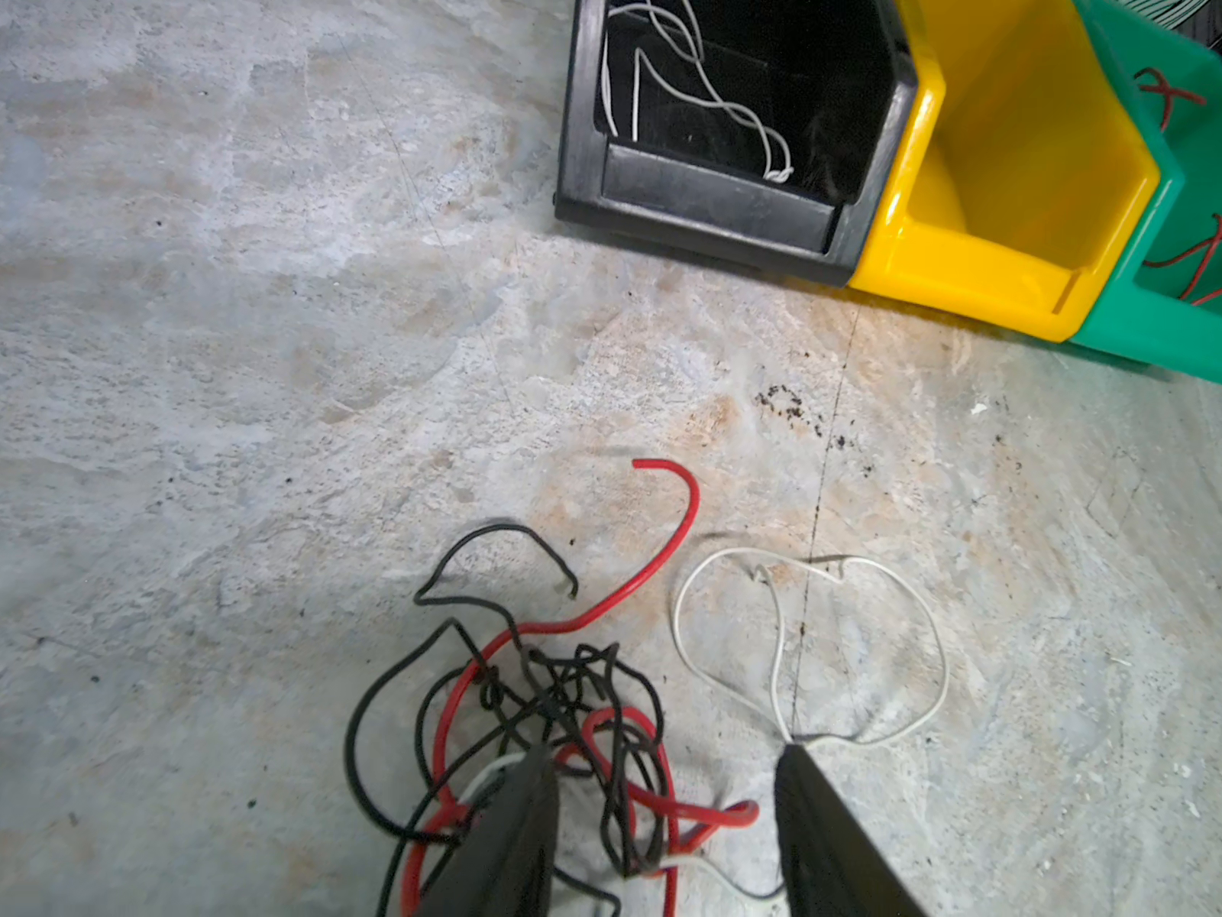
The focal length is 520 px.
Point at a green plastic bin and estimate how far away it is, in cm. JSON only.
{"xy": [1212, 338], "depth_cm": 25.8}
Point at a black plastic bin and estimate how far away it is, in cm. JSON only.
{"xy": [809, 62], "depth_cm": 24.6}
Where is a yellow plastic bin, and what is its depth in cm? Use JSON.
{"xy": [1023, 179], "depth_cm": 26.4}
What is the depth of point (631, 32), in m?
0.270
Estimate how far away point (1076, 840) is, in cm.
18.3
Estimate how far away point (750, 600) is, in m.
0.180
